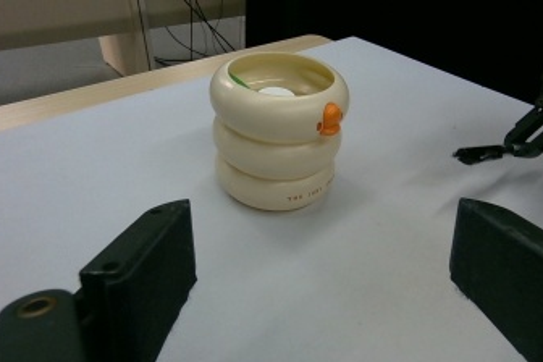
Looking at the cream holder at 275,131, how wide is it (mm)? No need to be exact. Return JSON.
Answer:
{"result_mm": 92}
Find the depth of the cream holder at 275,131. I need it in mm. No need to be exact. Return JSON.
Answer:
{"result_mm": 229}
